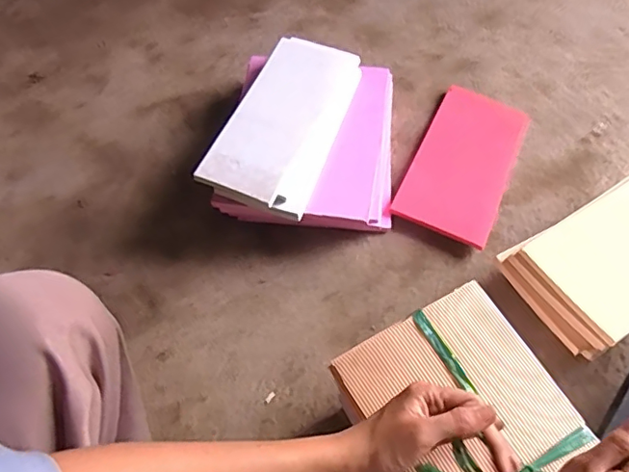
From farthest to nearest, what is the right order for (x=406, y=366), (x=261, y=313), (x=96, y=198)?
(x=96, y=198), (x=261, y=313), (x=406, y=366)

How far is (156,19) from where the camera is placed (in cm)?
101.2

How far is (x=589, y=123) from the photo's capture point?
917 millimetres

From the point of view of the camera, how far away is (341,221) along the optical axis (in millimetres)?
750

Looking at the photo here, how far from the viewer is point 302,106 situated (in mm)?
767

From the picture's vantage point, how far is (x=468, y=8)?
3.567 ft

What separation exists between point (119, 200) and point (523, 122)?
2.195 ft

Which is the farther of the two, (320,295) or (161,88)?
(161,88)

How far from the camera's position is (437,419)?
37.0cm

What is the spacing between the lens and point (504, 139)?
2.881ft

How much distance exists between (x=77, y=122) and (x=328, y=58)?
44.0cm

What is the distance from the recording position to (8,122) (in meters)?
0.896

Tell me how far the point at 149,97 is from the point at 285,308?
45.3 cm

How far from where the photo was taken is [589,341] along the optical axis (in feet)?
2.122

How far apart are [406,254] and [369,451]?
0.458 metres

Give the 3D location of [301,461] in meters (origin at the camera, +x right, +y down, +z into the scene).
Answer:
(-0.009, 0.149, 0.354)

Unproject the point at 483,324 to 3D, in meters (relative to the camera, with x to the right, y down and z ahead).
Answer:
(0.155, 0.081, 0.496)

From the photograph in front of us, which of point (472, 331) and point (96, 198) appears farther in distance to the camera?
point (96, 198)

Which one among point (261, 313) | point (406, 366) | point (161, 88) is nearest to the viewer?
point (406, 366)

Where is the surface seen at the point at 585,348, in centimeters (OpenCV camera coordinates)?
(33.7, 14.0, 66.9)

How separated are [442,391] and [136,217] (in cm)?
57.8

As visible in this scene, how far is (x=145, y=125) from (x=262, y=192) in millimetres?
317

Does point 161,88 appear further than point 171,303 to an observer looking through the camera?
Yes
